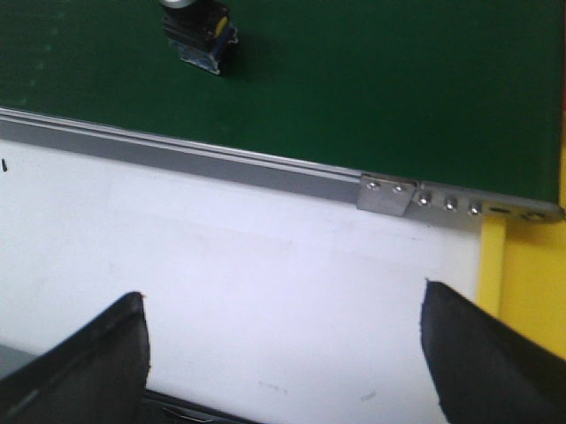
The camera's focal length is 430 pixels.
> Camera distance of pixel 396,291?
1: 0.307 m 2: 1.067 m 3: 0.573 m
1
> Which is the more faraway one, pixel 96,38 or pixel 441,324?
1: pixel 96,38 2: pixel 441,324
1
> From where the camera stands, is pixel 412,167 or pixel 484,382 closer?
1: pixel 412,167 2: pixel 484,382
2
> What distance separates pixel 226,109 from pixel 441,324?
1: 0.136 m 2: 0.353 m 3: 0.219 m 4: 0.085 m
3
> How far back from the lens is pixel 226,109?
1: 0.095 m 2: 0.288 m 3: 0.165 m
2
